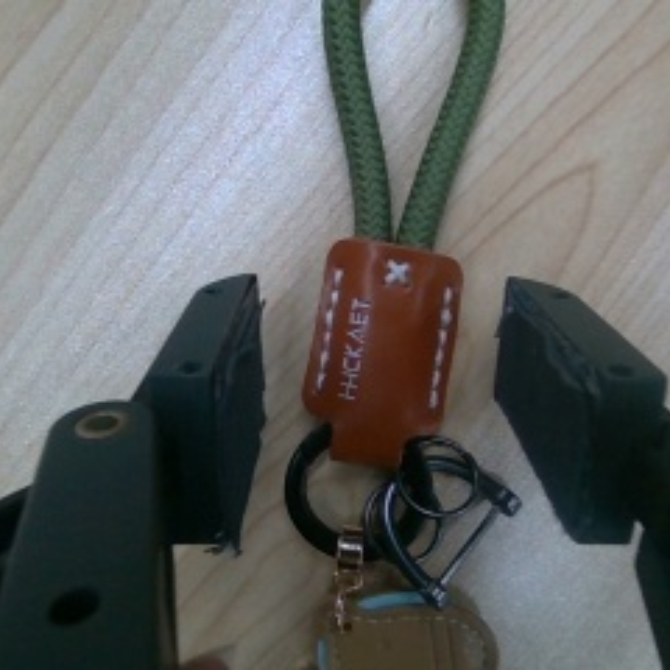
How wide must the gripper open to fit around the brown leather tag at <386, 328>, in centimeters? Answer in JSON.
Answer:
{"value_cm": 2.4}
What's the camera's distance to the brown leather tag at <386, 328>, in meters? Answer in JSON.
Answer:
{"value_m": 0.106}
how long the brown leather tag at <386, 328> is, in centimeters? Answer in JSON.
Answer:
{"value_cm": 3.9}
